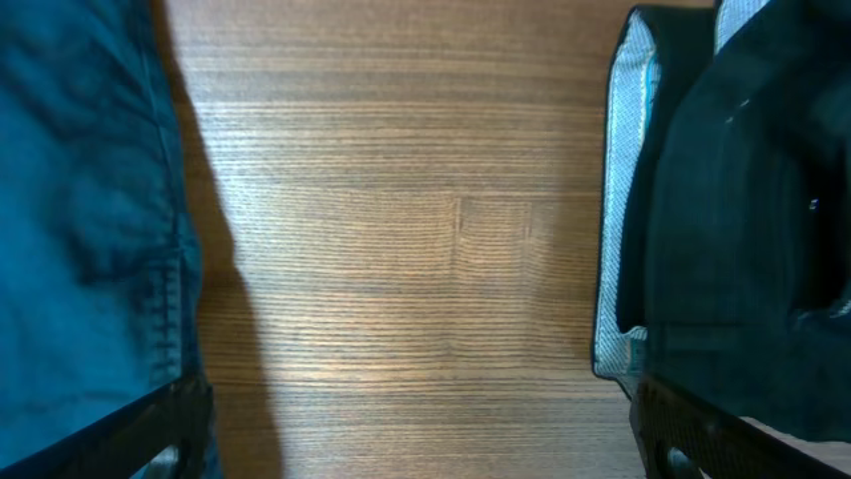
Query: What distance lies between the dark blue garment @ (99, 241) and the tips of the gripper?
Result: 5.3 in
